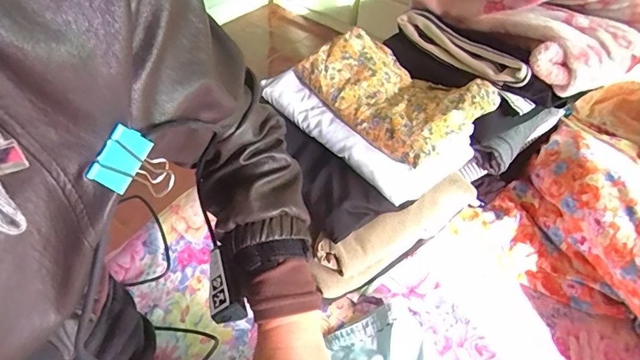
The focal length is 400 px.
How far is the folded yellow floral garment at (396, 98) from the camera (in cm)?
53.7
